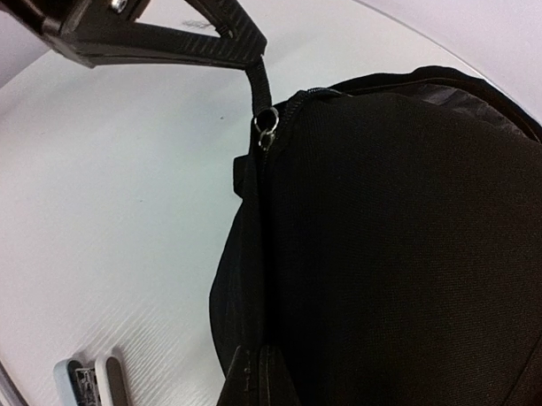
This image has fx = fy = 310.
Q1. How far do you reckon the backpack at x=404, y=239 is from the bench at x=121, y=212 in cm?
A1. 22.9

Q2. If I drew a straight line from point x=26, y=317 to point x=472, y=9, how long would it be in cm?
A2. 72.2

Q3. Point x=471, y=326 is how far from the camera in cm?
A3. 10.2

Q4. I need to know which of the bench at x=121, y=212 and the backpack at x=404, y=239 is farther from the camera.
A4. bench

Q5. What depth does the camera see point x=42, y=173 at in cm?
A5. 26.1

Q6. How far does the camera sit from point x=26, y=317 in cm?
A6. 19.7

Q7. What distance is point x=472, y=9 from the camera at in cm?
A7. 36.3

